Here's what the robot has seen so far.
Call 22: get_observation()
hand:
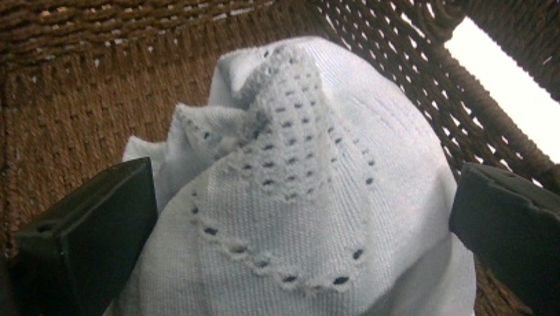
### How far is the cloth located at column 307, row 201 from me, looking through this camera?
around 6.0 cm

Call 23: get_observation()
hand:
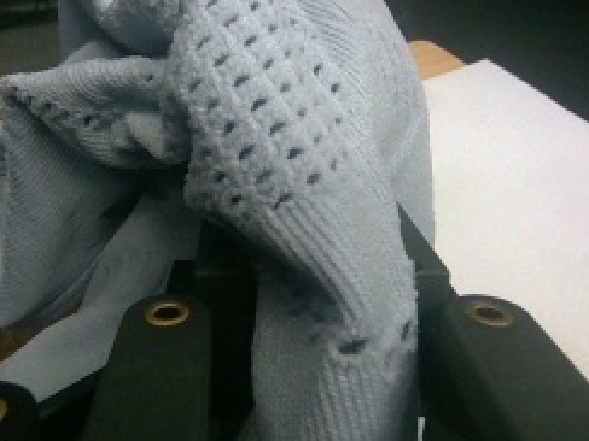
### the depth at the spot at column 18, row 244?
around 9.7 cm

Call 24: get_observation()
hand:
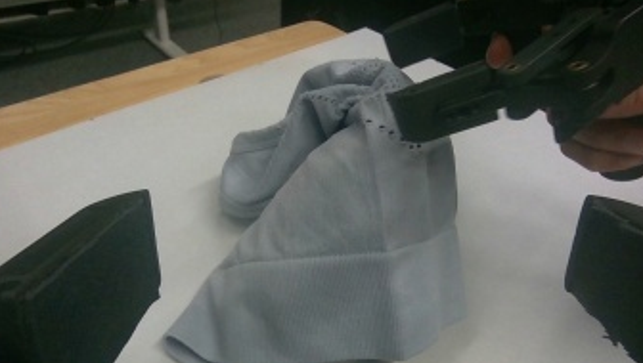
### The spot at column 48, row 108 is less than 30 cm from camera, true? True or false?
false

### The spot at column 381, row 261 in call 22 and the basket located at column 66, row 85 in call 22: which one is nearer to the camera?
the spot at column 381, row 261 in call 22

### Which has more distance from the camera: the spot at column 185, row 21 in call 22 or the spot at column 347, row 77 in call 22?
the spot at column 185, row 21 in call 22

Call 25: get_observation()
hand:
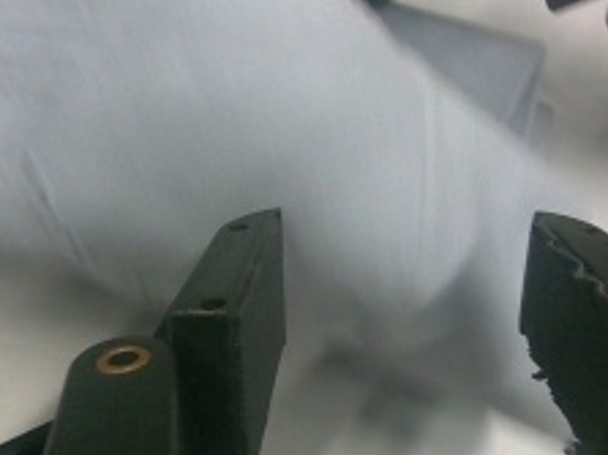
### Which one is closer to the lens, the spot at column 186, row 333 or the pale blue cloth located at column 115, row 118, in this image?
the spot at column 186, row 333

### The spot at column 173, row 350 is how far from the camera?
around 7.3 cm

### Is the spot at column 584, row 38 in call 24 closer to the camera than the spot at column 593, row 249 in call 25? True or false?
false

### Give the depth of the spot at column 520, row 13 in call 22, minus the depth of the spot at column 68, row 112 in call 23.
3.8 cm

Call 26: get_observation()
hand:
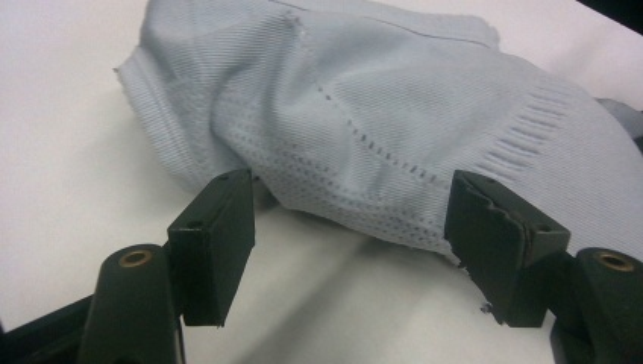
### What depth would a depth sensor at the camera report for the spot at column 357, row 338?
around 14.3 cm

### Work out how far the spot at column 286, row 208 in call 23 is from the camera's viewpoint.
around 6.8 cm

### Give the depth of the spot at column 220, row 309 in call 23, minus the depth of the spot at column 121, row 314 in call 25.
-8.2 cm

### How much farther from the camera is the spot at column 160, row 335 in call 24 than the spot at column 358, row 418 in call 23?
17.1 cm

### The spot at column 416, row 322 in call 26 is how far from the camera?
around 15.0 cm

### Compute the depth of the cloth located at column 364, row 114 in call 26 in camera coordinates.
around 11.9 cm

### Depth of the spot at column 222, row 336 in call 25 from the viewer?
around 7.3 cm

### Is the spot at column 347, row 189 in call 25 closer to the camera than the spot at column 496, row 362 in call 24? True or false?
true

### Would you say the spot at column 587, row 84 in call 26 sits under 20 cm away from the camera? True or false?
false

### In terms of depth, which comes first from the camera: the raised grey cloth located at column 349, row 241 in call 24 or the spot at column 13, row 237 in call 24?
the raised grey cloth located at column 349, row 241 in call 24

